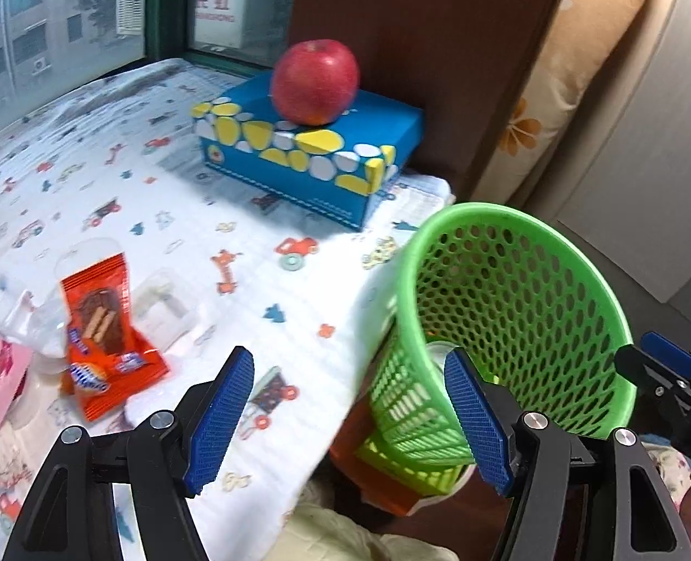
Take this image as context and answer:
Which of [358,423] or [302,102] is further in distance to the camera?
[358,423]

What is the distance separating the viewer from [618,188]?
45.7cm

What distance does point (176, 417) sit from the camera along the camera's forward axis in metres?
0.072

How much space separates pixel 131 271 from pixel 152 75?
51.7 centimetres

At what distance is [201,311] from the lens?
0.868 feet

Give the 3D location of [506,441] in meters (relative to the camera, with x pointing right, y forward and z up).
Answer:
(0.038, 0.067, -0.039)

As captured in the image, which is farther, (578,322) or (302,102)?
(578,322)

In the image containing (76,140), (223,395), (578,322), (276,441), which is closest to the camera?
(223,395)

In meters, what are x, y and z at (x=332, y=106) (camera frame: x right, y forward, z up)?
(-0.013, 0.277, 0.158)

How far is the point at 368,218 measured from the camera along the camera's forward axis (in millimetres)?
338

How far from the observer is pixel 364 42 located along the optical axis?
334 mm

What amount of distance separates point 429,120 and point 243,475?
16.06 inches

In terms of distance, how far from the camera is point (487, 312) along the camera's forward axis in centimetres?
42.5

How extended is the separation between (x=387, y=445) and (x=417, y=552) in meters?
0.174

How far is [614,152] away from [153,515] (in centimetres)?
69.3

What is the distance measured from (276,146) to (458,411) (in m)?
0.278

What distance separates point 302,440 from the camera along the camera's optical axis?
215 mm

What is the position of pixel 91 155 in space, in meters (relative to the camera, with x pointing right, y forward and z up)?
(-0.373, 0.363, 0.176)

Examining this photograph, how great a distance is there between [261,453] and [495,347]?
0.361 metres

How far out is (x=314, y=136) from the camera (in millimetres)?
289

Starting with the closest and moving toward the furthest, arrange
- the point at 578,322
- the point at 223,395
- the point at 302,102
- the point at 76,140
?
the point at 223,395, the point at 302,102, the point at 578,322, the point at 76,140

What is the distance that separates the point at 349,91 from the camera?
27.9cm
